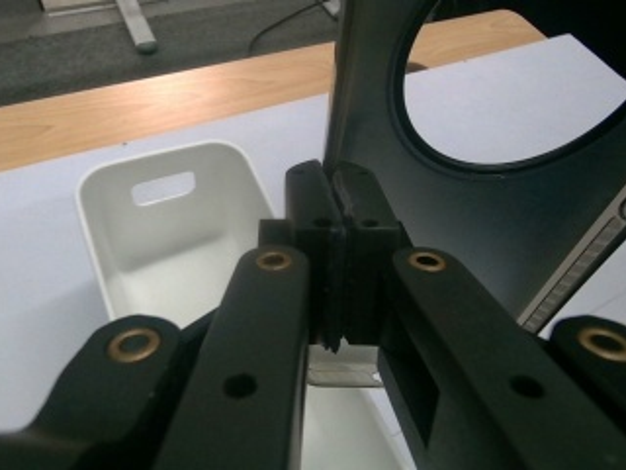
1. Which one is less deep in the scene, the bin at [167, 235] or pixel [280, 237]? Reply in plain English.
Pixel [280, 237], by the look of it.
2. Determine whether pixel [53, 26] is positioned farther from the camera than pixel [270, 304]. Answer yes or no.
Yes
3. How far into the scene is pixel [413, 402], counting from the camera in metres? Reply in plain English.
I'd estimate 0.075 metres.
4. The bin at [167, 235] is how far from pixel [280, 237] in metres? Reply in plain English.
Approximately 0.223 metres.
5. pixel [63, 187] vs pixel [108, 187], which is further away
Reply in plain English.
It's pixel [63, 187].
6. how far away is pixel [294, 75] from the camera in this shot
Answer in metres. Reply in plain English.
0.476 metres or so.
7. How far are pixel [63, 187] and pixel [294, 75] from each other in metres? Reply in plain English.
Just about 0.271 metres.
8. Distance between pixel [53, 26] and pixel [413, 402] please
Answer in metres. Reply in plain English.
Somewhere around 1.695 metres.
